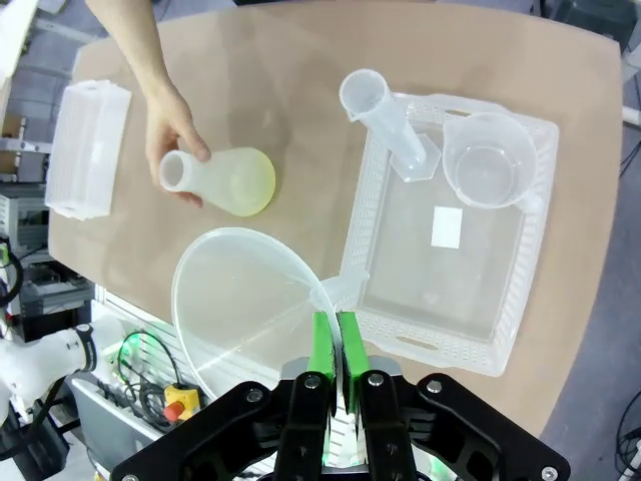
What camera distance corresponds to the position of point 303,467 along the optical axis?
0.237 ft

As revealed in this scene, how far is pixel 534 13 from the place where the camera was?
1.00 m

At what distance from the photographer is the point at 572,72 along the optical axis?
1.184 ft

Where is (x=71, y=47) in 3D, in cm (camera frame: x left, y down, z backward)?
(208.4, -165.0, -217.0)

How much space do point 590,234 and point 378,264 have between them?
28.9 cm

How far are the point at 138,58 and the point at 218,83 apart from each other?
0.643 ft

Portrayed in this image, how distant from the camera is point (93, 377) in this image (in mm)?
966

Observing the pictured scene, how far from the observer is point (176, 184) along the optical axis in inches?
15.68

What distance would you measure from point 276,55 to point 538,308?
0.53 m

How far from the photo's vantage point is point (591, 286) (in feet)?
1.22

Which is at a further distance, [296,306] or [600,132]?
[600,132]

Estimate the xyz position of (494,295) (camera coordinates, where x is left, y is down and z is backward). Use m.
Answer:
(-0.220, 0.063, -0.423)

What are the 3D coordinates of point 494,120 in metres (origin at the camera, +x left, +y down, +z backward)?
(-0.189, -0.137, -0.351)

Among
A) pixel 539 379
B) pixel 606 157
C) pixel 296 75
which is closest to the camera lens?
pixel 606 157

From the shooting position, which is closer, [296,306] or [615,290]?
[296,306]

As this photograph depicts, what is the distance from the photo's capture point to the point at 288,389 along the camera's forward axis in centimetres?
10.5

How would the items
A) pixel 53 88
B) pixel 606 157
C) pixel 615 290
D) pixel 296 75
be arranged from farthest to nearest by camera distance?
pixel 53 88, pixel 615 290, pixel 296 75, pixel 606 157

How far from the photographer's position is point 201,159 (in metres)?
0.40

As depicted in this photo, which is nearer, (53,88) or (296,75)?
(296,75)

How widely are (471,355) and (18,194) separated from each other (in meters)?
2.22

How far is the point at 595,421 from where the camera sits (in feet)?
3.49

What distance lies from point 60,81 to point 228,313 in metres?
3.24
